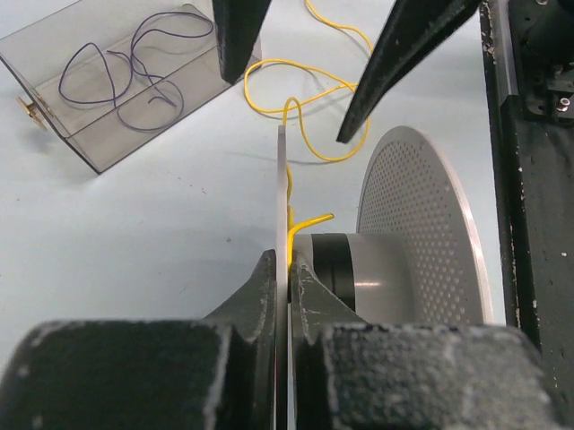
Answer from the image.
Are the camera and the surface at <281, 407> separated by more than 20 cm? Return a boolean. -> false
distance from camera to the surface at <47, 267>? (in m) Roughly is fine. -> 0.31 m or so.
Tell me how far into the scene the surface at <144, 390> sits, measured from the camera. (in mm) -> 31 mm or so.
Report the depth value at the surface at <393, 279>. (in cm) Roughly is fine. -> Depth: 17 cm.
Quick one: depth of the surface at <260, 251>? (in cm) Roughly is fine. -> Around 32 cm.
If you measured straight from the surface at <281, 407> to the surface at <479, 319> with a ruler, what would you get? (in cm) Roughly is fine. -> My estimate is 7 cm.
